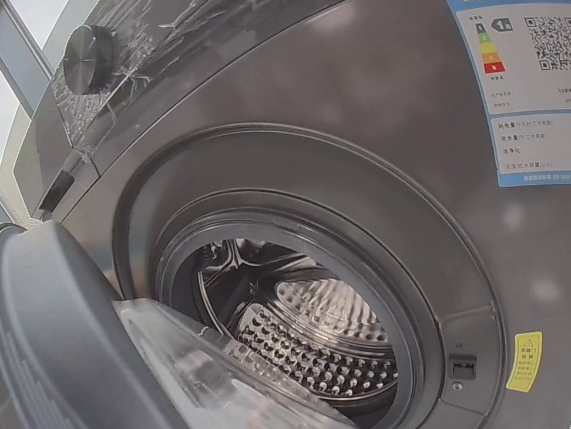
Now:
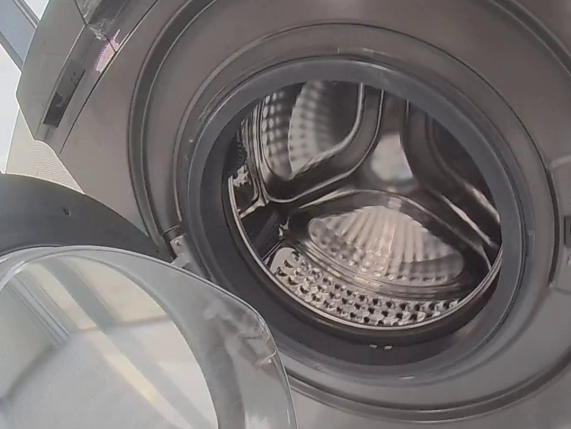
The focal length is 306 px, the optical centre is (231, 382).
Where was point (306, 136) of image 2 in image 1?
hidden
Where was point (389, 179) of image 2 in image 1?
hidden
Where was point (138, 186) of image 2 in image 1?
[122, 276]
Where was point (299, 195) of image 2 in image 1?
[269, 261]
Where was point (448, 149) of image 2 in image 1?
hidden
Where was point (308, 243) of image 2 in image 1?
[275, 301]
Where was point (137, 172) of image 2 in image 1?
[121, 266]
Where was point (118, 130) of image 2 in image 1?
[105, 233]
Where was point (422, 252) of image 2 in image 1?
[373, 321]
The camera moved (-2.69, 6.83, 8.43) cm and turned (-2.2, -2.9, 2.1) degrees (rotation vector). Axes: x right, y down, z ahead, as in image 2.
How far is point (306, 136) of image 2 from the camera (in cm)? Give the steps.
In image 1: hidden, so can't triangulate
Depth ≈ 41.9 cm
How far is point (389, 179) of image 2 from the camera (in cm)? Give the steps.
In image 1: hidden, so can't triangulate
Depth ≈ 38.3 cm
